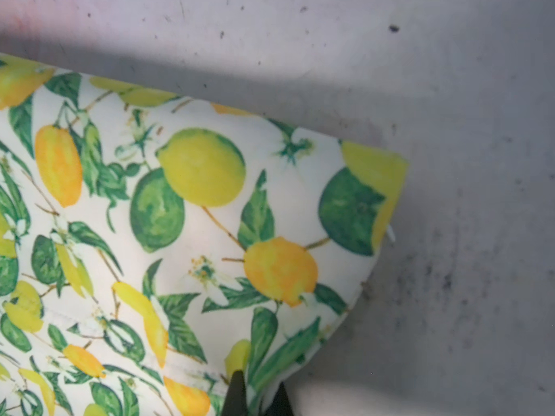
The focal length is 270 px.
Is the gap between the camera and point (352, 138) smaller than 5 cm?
No.
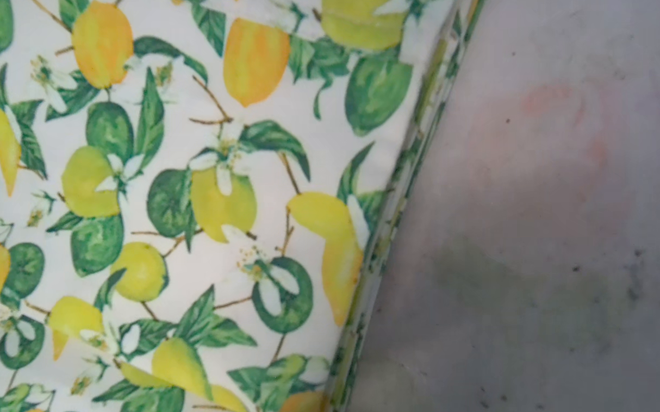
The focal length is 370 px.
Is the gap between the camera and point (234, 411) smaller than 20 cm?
Yes.
